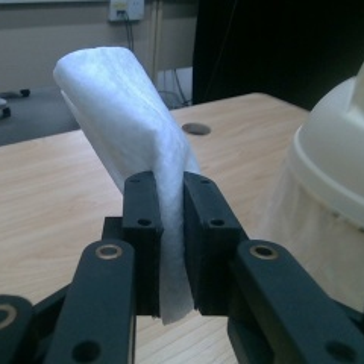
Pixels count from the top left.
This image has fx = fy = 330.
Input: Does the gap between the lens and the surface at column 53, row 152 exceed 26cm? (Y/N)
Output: Y
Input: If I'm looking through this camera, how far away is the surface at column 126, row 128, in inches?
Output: 3.8in.
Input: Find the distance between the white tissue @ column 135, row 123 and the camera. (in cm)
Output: Around 9.5cm.
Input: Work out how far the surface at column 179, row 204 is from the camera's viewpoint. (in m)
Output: Around 0.094m.
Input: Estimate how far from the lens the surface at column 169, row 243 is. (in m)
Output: The camera is 0.091m from the surface at column 169, row 243.
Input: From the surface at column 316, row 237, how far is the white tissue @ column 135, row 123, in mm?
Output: It comes to 174mm.
